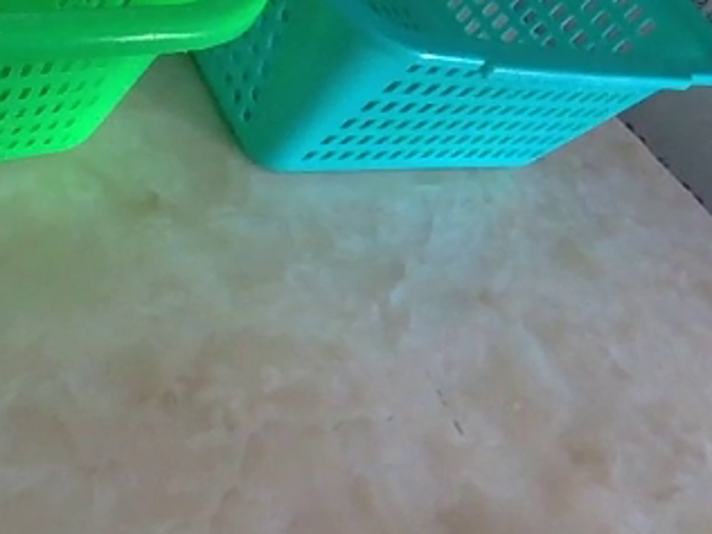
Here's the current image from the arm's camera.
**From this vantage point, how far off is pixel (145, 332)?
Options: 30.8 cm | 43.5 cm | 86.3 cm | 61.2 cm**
30.8 cm

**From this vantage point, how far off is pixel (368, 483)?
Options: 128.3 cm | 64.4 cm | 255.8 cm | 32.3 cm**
32.3 cm

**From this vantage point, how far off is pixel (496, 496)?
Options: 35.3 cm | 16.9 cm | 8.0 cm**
35.3 cm

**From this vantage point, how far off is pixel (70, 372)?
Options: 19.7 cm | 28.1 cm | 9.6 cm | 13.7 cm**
28.1 cm

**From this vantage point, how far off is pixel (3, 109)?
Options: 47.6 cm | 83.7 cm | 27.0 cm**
27.0 cm

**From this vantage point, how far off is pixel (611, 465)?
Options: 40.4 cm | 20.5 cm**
40.4 cm

